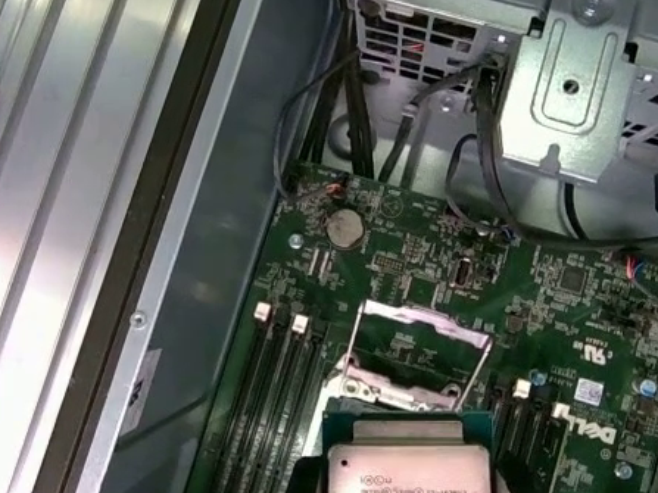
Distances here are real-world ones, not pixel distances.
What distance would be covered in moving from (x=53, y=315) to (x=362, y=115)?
0.219 m

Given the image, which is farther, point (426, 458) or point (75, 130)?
point (75, 130)

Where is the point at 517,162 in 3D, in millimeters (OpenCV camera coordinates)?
(76, -34, 233)

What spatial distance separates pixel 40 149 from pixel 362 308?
0.221 m

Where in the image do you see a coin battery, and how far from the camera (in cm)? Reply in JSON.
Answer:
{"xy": [343, 228], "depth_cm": 31.0}

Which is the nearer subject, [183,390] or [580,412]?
[183,390]

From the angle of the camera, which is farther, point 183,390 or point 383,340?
point 383,340

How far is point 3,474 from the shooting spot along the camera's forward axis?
0.352 m

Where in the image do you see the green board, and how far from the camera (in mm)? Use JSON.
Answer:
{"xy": [608, 314], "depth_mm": 304}

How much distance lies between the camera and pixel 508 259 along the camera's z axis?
309 mm

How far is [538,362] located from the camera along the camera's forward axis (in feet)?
1.001

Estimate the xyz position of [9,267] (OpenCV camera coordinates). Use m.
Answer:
(-0.194, 0.012, 0.356)

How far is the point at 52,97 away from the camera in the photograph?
0.358 m

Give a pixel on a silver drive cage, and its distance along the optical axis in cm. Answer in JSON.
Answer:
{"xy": [593, 3], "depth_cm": 23.2}

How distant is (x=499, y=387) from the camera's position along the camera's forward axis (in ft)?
0.978

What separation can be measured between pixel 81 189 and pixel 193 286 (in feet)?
0.572

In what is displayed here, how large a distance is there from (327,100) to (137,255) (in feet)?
0.635

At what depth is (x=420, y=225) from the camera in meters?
0.313

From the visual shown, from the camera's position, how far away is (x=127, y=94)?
0.357 m

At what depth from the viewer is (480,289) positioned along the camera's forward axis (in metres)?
0.309
